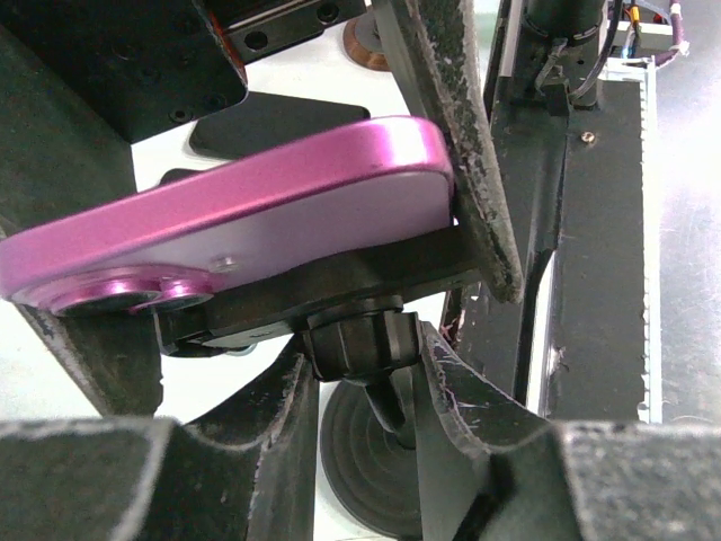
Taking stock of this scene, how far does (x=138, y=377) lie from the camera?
0.348ft

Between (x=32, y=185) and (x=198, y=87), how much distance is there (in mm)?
46

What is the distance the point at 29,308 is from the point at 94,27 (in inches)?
2.39

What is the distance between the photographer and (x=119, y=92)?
0.12 meters

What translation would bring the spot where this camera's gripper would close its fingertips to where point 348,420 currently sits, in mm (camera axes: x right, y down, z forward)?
(-11, 75, 152)

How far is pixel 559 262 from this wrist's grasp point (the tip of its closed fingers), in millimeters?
230

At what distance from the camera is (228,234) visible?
2.77 inches

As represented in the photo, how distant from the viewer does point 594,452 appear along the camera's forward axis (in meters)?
0.03

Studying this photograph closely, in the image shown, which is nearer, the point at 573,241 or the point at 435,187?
the point at 435,187

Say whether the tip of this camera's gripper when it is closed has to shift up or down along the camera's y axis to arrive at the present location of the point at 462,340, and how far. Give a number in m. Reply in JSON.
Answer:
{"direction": "down", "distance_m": 0.029}

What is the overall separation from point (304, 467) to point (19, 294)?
0.05 metres

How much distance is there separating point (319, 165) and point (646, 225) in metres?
0.35

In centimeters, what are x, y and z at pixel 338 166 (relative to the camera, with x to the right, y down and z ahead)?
(-0.3, -1.3, 6.1)

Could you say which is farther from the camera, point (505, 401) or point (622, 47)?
point (622, 47)

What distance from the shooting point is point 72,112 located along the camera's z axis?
0.12 metres

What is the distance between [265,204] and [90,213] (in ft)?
0.08

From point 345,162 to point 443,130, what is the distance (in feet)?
0.08

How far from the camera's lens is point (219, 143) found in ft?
1.37

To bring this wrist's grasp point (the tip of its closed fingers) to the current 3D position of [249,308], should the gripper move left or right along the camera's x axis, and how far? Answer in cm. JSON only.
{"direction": "left", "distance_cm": 2.9}

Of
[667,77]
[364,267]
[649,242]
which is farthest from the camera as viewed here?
[667,77]

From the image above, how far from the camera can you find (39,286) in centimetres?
7.0

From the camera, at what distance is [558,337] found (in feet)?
1.02

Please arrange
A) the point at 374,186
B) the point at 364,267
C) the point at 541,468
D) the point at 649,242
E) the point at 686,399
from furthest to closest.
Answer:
the point at 649,242 → the point at 686,399 → the point at 364,267 → the point at 374,186 → the point at 541,468

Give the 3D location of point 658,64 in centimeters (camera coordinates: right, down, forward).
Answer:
(25.8, -17.8, 40.4)

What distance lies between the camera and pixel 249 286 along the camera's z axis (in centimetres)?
10.7

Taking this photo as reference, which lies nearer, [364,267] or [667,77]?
[364,267]

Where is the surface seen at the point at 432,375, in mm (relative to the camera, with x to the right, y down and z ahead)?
(15, 22, 98)
